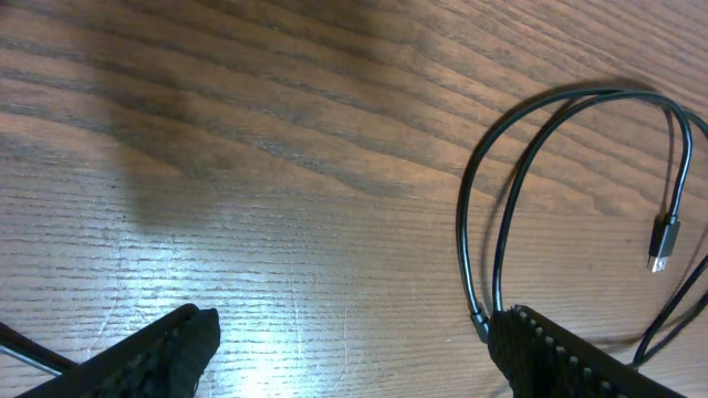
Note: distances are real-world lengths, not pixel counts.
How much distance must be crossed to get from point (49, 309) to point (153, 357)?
0.097m

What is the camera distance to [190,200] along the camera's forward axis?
0.144m

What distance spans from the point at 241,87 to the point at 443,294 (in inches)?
5.84

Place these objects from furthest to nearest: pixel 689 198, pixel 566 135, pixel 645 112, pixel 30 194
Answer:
pixel 689 198 → pixel 645 112 → pixel 566 135 → pixel 30 194

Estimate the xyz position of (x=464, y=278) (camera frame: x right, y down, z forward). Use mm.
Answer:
(61, 44, 203)

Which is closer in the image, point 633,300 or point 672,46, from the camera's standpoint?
point 672,46

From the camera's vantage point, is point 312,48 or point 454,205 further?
point 454,205

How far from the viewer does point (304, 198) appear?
0.161 m

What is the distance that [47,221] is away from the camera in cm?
12.8

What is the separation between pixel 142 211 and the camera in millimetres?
138

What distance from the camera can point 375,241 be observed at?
7.03 inches

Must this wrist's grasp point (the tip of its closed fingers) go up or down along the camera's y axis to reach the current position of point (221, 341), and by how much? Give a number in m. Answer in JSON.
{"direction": "down", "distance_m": 0.030}

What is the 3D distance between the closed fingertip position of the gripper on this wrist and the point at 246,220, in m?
0.078

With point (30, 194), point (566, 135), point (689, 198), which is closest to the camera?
point (30, 194)

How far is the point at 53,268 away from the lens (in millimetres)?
131

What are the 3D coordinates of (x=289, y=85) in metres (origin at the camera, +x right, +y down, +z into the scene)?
(-0.028, -0.047, 0.148)

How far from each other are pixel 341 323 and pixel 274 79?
0.393 ft

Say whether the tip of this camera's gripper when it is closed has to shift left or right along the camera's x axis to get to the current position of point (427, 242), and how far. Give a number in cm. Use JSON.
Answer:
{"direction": "right", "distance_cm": 3.8}

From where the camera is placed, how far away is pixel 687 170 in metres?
0.255

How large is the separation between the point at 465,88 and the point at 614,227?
15.9 centimetres

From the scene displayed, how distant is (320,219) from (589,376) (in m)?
0.120

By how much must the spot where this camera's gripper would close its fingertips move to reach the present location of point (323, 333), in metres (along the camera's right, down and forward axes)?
(-0.016, 0.033, 0.084)

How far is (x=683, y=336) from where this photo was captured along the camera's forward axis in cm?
31.1

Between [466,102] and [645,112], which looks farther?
[645,112]

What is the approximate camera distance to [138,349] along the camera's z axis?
6.9 centimetres

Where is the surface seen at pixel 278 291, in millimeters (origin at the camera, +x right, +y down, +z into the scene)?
(-36, 42, 165)

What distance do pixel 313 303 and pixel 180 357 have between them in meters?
0.093
